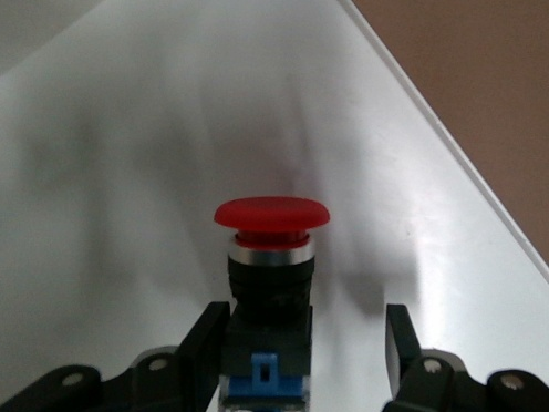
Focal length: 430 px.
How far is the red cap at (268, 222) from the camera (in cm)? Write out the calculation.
Physical size ~ 3.8 cm
Endpoints: (216, 222), (327, 222)
Size in pixels = 327 - 216 = 111 px
Depth = focal length * physical size / size in pixels = 430 * 3.8 / 111 = 14.7 cm
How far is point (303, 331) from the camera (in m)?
0.146
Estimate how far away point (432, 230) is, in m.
0.181
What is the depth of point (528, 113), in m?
0.307
